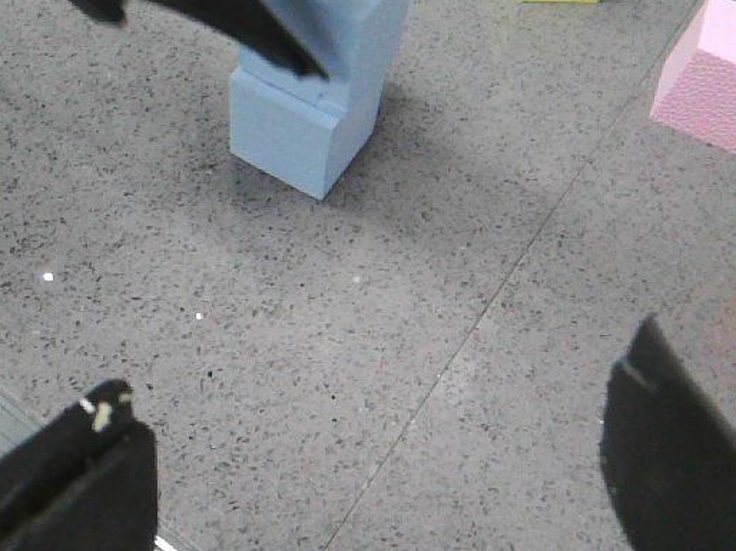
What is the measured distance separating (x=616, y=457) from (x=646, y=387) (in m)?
0.015

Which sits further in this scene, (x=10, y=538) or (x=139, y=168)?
(x=139, y=168)

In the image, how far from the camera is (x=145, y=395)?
313 mm

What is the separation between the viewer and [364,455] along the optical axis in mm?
314

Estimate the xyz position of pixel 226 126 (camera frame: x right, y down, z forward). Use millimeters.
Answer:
(-81, -85, 399)

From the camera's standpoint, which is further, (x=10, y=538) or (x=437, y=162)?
(x=437, y=162)

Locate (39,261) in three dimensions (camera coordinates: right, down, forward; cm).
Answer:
(-15.8, -0.7, 33.9)

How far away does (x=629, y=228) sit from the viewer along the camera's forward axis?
404mm

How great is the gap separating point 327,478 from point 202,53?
0.266 metres

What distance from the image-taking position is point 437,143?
0.416 metres

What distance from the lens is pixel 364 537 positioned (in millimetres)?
297

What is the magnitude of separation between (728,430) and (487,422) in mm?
243

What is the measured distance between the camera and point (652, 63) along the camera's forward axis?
0.484 m

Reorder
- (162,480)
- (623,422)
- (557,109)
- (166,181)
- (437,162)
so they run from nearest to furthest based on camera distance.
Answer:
(623,422) → (162,480) → (166,181) → (437,162) → (557,109)

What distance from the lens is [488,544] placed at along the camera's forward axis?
0.304m

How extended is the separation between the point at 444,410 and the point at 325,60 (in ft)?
0.552

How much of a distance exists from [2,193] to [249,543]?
0.212m

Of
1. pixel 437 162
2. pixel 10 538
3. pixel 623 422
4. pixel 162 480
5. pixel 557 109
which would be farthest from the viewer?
pixel 557 109

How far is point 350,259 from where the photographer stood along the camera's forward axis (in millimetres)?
365

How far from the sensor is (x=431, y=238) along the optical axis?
0.380 metres

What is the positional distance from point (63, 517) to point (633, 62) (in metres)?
0.483

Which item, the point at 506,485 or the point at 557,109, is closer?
the point at 506,485

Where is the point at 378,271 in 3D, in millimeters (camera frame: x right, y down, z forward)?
(6, -2, 364)
